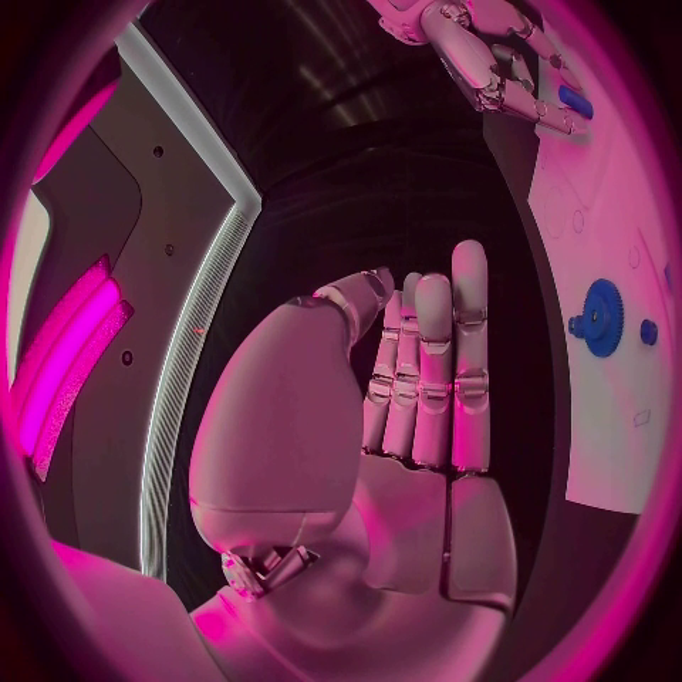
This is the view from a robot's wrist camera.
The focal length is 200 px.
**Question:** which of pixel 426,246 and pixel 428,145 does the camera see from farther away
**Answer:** Pixel 428,145

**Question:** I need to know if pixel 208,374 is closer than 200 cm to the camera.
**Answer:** Yes

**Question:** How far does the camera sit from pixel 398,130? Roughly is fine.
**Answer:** 94 cm

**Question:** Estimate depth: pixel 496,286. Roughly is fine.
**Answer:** 57 cm

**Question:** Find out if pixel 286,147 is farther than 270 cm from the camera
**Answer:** No

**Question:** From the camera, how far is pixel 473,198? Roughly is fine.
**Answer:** 68 cm

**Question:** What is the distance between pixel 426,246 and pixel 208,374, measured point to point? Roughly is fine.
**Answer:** 139 cm

